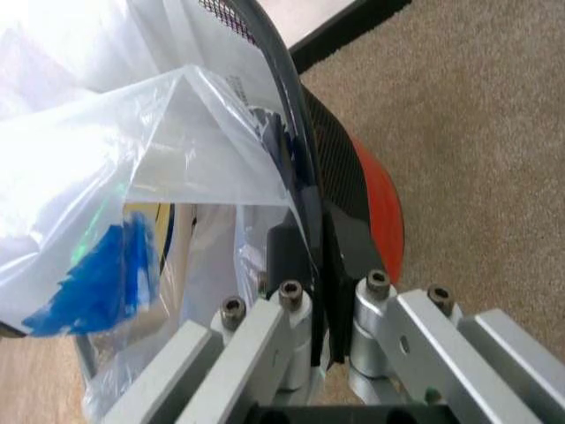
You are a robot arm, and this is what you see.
How far apart, point to point, are point (434, 160) and point (485, 63)?
[a] 10.8 cm
[b] 23.5 cm
[c] 51.1 cm
[d] 111.5 cm
=> [a] 10.8 cm
What is the depth value of point (370, 62)?
[a] 89.5 cm
[b] 46.1 cm
=> [b] 46.1 cm
Is point (485, 63) more distant from the camera than 50 cm?
[a] Yes
[b] No
=> [b] No
